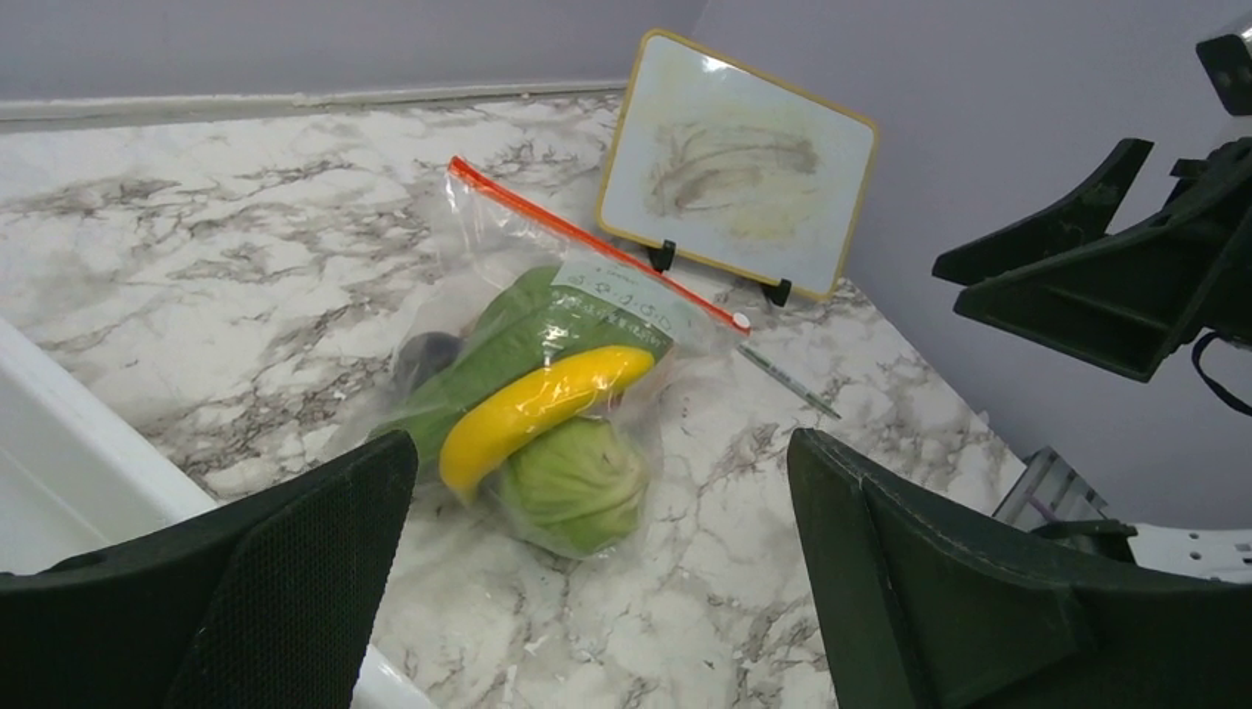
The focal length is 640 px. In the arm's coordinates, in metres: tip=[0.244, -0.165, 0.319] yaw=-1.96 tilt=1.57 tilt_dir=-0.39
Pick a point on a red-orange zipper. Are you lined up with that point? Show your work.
Red-orange zipper: pixel (462, 170)
Where the gripper would land if lowered straight down: below the picture
Offset right in the picture ≈ -0.047 m
Offset up in the picture ≈ 0.342 m
Picture right, in the arm's axes = (cos(yaw), sin(yaw)) = (cos(-1.96), sin(-1.96)) = (-0.379, -0.925)
Picture up, in the arm's axes = (-sin(yaw), cos(yaw)) = (0.925, -0.379)
Move = offset right × picture right + offset up × picture up = -0.047 × (-0.379, -0.925) + 0.342 × (0.925, -0.379) = (0.334, -0.086) m
Goal = tip + move = (0.244, -0.165) + (0.334, -0.086) = (0.578, -0.251) m
Distance to move = √(0.334² + (-0.086)²) = 0.345 m
Lined up (within 0.02 m)? 0.345 ≥ 0.02, so no
